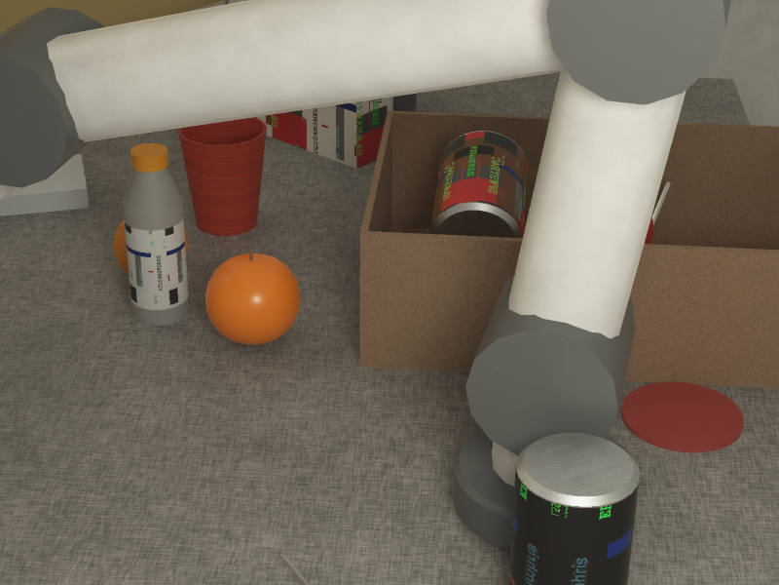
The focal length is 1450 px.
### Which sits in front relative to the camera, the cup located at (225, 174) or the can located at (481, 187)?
Between the cup located at (225, 174) and the can located at (481, 187), the one closer to the camera is the can.

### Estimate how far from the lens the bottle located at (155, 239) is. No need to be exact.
The bottle located at (155, 239) sits 119 cm from the camera.

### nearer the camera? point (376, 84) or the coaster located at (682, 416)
From the camera's viewpoint, the closer of point (376, 84) and the coaster located at (682, 416) is point (376, 84).

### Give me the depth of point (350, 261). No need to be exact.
From the lens, point (350, 261) is about 134 cm away.

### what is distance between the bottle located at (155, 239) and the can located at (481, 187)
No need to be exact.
The 3D distance between the bottle located at (155, 239) and the can located at (481, 187) comes to 27 cm.

